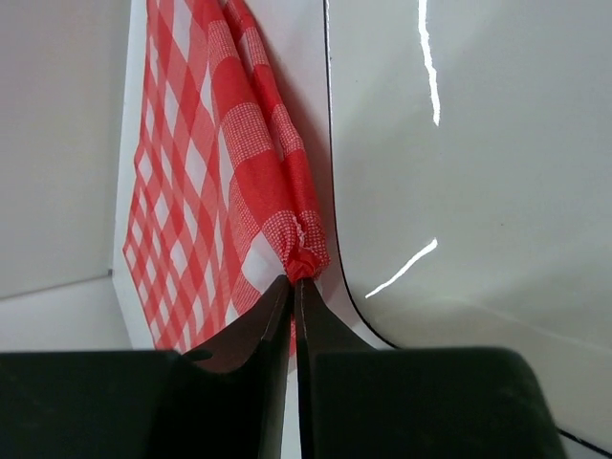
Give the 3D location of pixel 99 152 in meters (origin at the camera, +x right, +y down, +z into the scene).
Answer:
(-0.298, -0.114, 0.538)

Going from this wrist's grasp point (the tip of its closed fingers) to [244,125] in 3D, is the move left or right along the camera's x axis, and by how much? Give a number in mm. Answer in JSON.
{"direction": "left", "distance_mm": 23}

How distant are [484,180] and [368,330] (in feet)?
0.288

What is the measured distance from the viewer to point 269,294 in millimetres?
119

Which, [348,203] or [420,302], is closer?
[420,302]

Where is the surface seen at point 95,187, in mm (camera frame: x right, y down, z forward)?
(-338, -71, 595)

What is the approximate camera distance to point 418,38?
0.128m

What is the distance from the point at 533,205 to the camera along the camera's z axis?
10.8cm

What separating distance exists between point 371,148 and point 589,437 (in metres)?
0.117

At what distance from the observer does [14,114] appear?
16.95 inches

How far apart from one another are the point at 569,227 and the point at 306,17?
0.139 metres

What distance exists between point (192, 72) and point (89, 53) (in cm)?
25.4

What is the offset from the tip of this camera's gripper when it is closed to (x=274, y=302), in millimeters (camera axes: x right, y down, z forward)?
(-4, 1, -39)

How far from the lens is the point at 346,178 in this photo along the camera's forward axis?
169 millimetres

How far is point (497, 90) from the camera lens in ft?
0.361

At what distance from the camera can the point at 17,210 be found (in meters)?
0.561

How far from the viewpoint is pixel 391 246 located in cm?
15.5

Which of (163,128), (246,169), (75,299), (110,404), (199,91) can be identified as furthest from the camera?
(75,299)

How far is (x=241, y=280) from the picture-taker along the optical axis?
0.575 feet

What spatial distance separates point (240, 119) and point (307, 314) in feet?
0.347

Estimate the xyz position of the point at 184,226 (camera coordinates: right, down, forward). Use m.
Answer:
(-0.104, -0.005, 0.316)

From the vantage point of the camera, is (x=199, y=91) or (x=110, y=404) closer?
(x=110, y=404)

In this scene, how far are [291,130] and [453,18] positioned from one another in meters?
0.076

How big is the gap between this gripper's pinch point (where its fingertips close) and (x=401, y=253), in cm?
4.4

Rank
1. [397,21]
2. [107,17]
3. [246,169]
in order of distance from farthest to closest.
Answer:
[107,17], [246,169], [397,21]

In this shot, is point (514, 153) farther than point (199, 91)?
No

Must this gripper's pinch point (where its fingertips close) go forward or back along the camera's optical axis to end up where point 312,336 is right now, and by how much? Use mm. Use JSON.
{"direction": "back", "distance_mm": 64}
